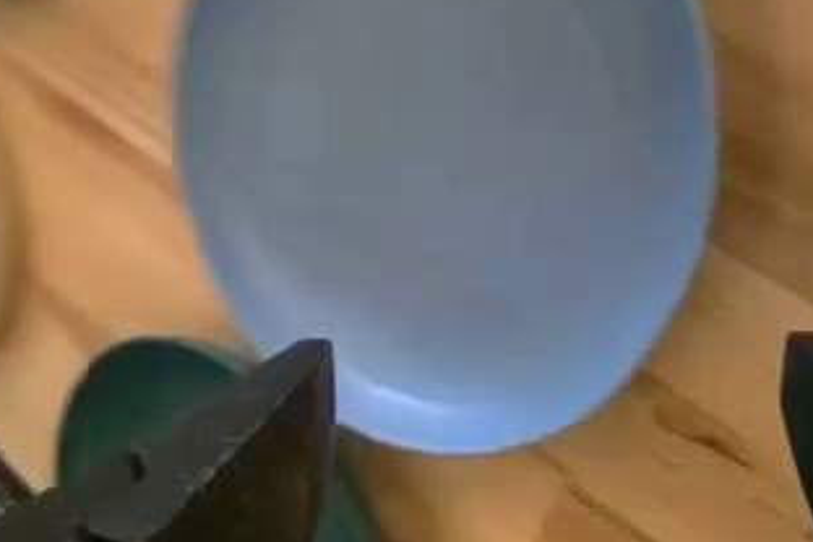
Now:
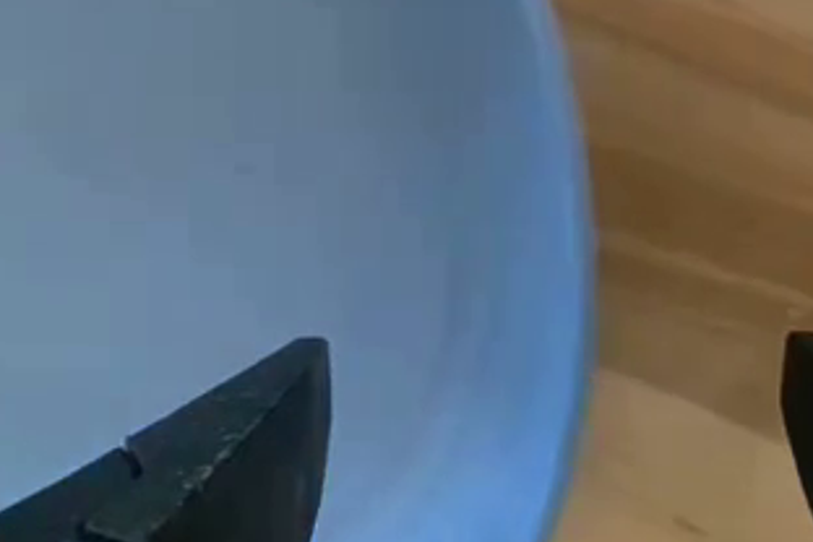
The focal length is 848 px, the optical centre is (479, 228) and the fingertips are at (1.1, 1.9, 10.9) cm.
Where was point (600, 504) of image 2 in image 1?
[710, 333]
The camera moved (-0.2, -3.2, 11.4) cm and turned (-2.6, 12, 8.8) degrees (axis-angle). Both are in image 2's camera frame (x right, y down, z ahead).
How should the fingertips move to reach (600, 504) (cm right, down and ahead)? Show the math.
In image 1: (710, 333)
Lens distortion: small
Corrected for the turn = (710, 333) rotated by (2.6, -12, -8.8) degrees = (537, 269)
Shift in y = 269 - 504 = -235 px
Pixels from centre = 269 - 228 = 41 px
Depth = (focal length · move down - pixels from centre · move ahead) / shift = (848 · (-3.2) - 41 · 11.4) / (-235) = (-2713.6 - 467.4) / (-235) = -3181 / (-235) = 13.5 cm
Right of the camera = (x - centre x) · depth / focal length = (600 - 479) · 13.5 / 848 = 1.9 cm
Down from the camera = (y - centre y) · depth / focal length = (504 - 228) · 13.5 / 848 = 4.4 cm
Offset = (right, down, depth) - fingertips = (1.9, 4.4, 13.5) - (1.1, 1.9, 10.9) = (0.8, 2.5, 2.6) cm
Would the fingertips close on that exact spot? no
